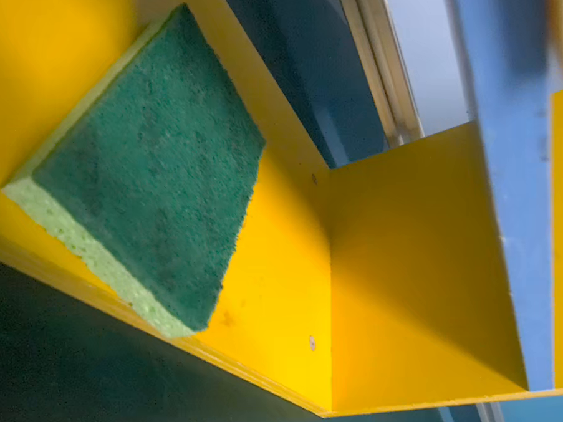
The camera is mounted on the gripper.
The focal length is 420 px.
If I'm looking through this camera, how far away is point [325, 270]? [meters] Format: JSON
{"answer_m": 0.31}
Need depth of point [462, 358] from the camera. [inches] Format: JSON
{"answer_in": 9}
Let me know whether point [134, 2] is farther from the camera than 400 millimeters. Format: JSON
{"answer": false}
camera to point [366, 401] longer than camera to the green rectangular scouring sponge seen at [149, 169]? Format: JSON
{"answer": true}
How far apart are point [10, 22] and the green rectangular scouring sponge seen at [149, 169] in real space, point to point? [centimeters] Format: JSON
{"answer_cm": 5}
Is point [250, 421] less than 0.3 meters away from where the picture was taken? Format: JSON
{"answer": true}
